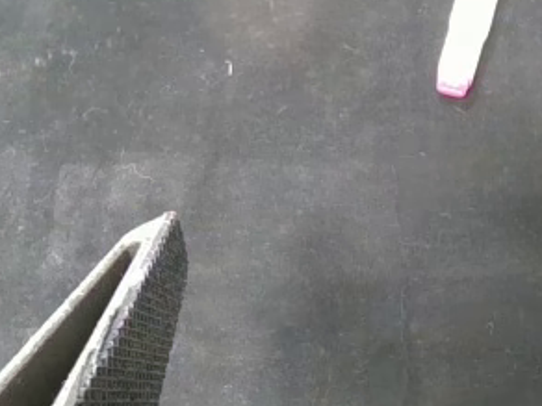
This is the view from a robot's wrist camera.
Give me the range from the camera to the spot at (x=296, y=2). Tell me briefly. Seen from the camera, the spot at (x=296, y=2) lies at a depth of 25.9 cm.
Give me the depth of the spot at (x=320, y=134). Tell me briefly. The z-distance from the camera to the spot at (x=320, y=134) is 23.0 cm.
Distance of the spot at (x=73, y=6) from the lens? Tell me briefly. The spot at (x=73, y=6) has a depth from the camera of 27.4 cm.
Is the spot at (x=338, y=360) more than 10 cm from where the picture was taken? yep
